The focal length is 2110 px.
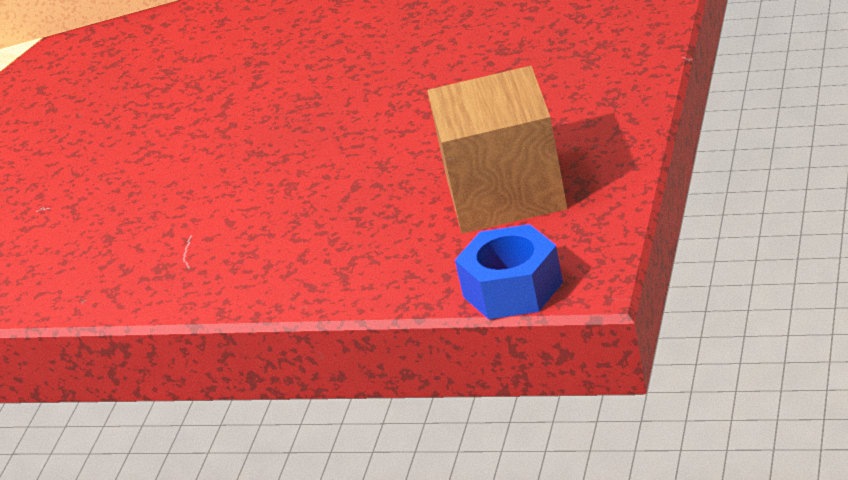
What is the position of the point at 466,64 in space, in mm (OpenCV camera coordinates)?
(15, -61, 733)

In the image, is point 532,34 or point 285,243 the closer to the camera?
point 285,243

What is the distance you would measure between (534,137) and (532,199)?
0.071 feet

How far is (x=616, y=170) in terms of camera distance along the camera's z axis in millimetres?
658

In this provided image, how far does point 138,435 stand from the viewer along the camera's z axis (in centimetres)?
189.3

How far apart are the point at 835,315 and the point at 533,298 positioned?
1.29 meters

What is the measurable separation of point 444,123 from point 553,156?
0.112 ft

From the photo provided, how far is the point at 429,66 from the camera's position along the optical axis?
736 millimetres

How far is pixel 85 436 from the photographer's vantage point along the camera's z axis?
1.91 meters

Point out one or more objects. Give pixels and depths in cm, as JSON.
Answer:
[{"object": "nut", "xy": [509, 271], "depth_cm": 59.9}]

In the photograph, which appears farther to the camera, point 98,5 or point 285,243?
point 98,5

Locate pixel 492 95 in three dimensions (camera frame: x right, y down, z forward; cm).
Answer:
(2.1, -4.4, 64.4)

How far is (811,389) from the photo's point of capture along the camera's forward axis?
1.77 metres

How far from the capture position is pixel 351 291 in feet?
2.07

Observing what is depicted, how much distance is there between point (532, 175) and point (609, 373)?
2.70 inches

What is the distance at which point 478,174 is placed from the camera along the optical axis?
634mm

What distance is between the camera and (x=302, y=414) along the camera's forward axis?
1.87 m

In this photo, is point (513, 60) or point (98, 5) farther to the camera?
point (98, 5)
